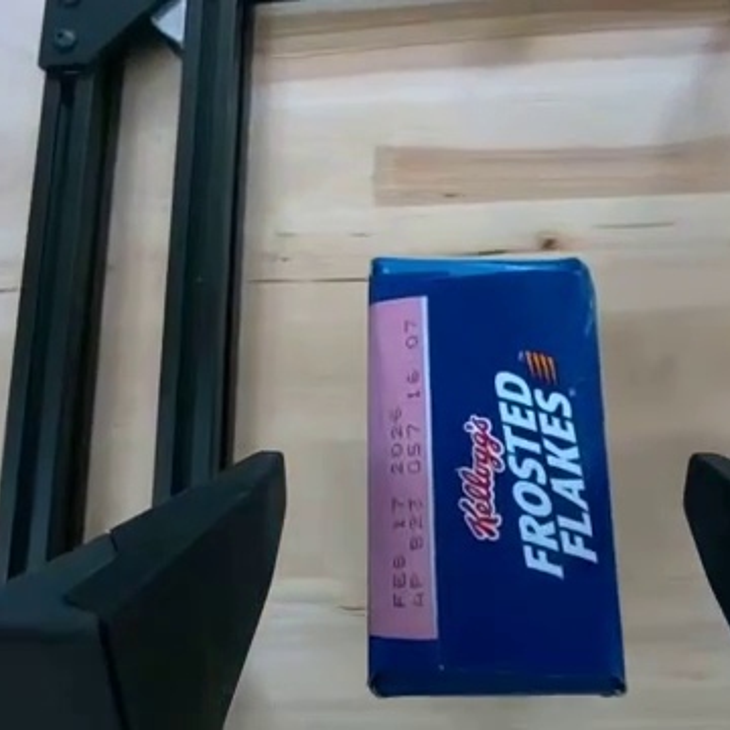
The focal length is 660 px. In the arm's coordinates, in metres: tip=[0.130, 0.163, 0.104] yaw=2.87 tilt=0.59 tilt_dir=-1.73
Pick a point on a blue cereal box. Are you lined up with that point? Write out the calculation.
Blue cereal box: at (491, 534)
Where the gripper would land: (494, 484)
Error right in the image ≈ -0.001 m
Error up in the image ≈ -0.008 m
Image right, in the arm's axes = (cos(yaw), sin(yaw)) = (cos(2.87), sin(2.87)) = (-0.963, 0.268)
Image up, in the arm's axes = (-sin(yaw), cos(yaw)) = (-0.268, -0.963)
Move = error right × image right + error up × image up = -0.001 × (-0.963, 0.268) + (-0.008) × (-0.268, -0.963) = (0.003, 0.007) m
New position = tip + move = (0.130, 0.163) + (0.003, 0.007) = (0.133, 0.170) m
Length of the move = √(0.003² + 0.007²) = 0.008 m
Lined up (within 0.02 m)? 0.008 < 0.02, so yes
